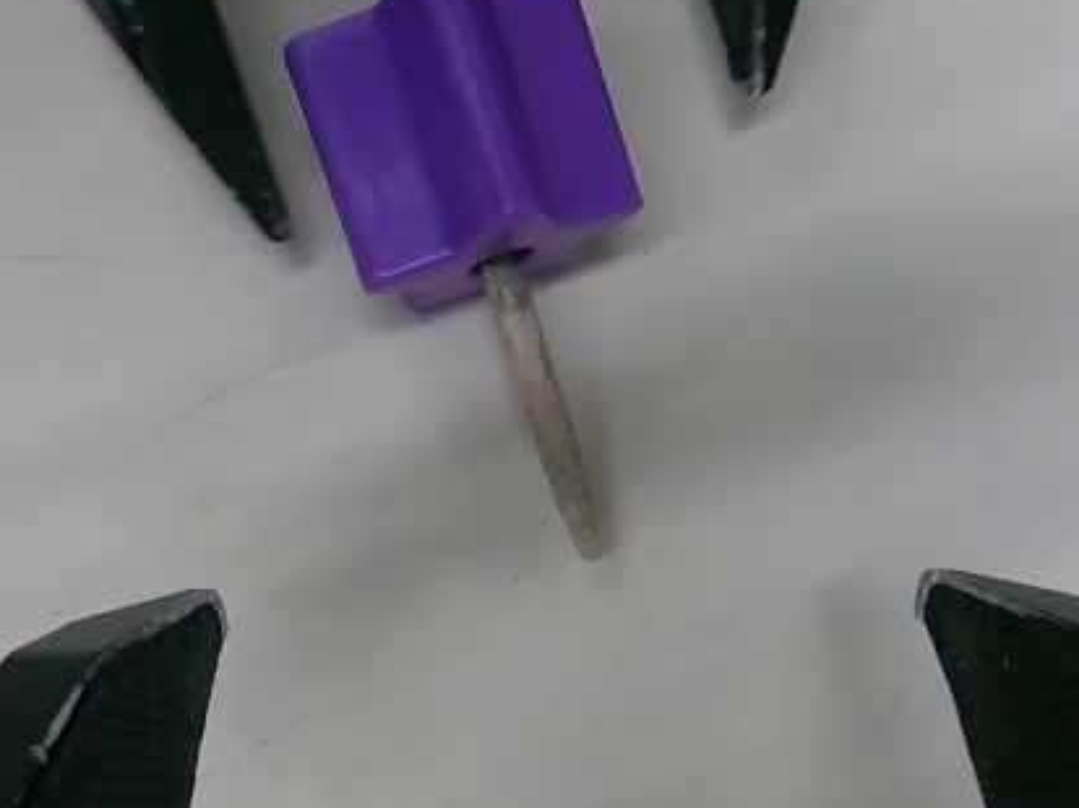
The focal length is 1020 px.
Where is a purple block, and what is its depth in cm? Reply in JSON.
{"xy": [457, 102], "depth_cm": 10.8}
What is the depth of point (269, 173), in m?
0.118
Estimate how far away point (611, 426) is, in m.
0.131
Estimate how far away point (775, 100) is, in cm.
13.3
